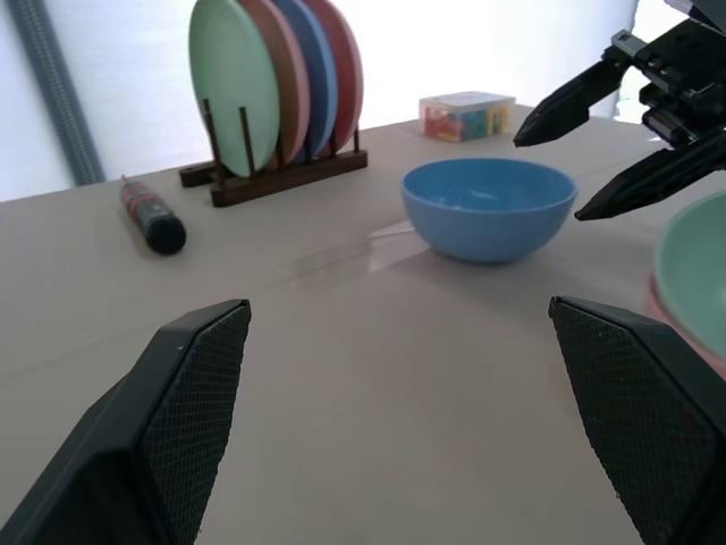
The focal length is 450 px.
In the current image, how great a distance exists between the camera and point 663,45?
0.799 feet

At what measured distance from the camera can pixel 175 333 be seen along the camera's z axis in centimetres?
7.6

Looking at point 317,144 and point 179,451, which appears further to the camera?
point 317,144

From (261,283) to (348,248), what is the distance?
0.087 m

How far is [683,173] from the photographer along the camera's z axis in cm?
23.0

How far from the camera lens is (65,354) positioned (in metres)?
0.294

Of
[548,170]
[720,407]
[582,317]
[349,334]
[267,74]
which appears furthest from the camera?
[267,74]

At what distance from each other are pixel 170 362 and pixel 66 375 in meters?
0.263

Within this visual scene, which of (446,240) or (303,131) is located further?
(303,131)

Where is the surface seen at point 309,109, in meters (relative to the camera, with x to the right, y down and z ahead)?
(-0.060, -0.185, 0.498)

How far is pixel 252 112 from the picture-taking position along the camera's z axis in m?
0.500

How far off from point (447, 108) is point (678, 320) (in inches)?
23.08

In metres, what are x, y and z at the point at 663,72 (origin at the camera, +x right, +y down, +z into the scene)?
(0.164, -0.111, 0.240)

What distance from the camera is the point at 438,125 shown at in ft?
2.350

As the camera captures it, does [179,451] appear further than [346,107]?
No

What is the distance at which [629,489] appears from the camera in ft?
0.243

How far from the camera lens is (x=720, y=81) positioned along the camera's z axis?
0.221 metres

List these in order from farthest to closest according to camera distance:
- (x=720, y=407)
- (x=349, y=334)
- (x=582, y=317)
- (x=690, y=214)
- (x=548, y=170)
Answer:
1. (x=548, y=170)
2. (x=349, y=334)
3. (x=690, y=214)
4. (x=582, y=317)
5. (x=720, y=407)

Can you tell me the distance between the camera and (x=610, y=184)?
0.252 meters

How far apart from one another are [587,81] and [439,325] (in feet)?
0.607

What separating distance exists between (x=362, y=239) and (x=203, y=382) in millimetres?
346

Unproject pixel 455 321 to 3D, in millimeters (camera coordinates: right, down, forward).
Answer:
(60, 31, 291)

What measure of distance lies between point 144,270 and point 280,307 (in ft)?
0.502
